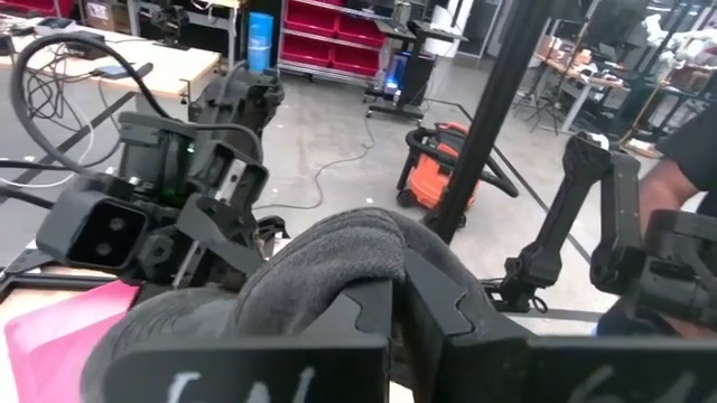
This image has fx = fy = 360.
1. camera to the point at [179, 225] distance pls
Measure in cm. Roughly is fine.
26 centimetres
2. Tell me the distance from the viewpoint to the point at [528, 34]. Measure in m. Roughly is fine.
0.47 metres
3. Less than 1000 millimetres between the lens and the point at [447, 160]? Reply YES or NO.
NO
